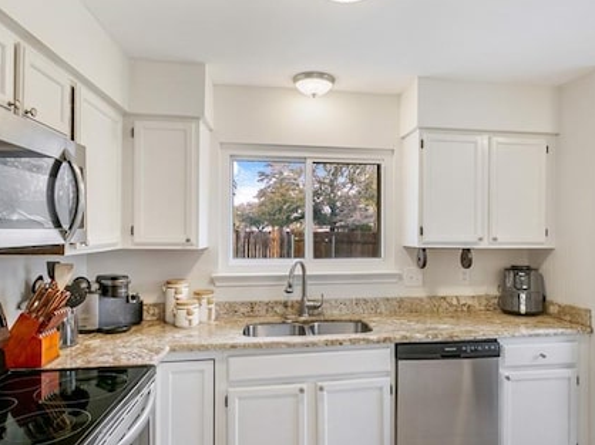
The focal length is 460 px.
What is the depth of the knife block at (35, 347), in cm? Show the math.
Edges: (4, 355), (60, 348)
Physical span ≈ 22.7 cm
Span in the image = √((60 - 4)² + (355 - 348)²) = 56 px
Distance = focal length · physical span / span in the image = 460 · 22.7 / 56 = 186.5 cm
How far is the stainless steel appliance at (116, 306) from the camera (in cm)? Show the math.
Edges: (118, 274), (118, 331)
Physical span ≈ 31.8 cm
Span in the image = 331 - 274 = 57 px
Distance = focal length · physical span / span in the image = 460 · 31.8 / 57 = 256.6 cm
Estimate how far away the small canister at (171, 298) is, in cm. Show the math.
Edges: (171, 279), (173, 324)
Physical span ≈ 27.2 cm
Span in the image = √((173 - 171)² + (324 - 279)²) = 45 px
Distance = focal length · physical span / span in the image = 460 · 27.2 / 45 = 278.0 cm
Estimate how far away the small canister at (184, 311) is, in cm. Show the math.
Edges: (187, 298), (187, 328)
Physical span ≈ 17.3 cm
Span in the image = 328 - 298 = 30 px
Distance = focal length · physical span / span in the image = 460 · 17.3 / 30 = 265.3 cm
